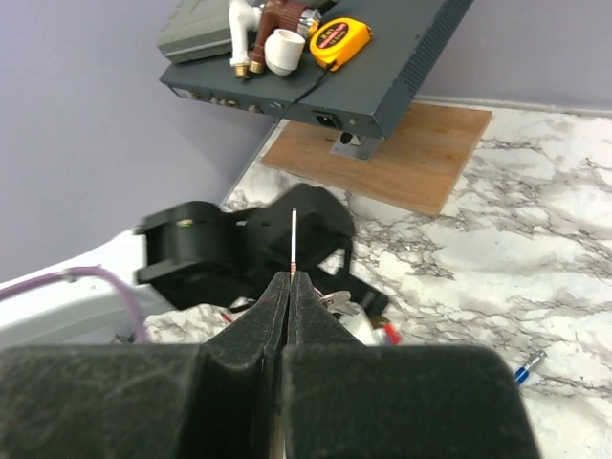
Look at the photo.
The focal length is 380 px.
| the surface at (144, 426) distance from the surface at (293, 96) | 42.9 centimeters |
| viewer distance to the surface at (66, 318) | 28.9 centimeters |
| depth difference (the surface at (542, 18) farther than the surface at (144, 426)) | 47.5 centimeters |
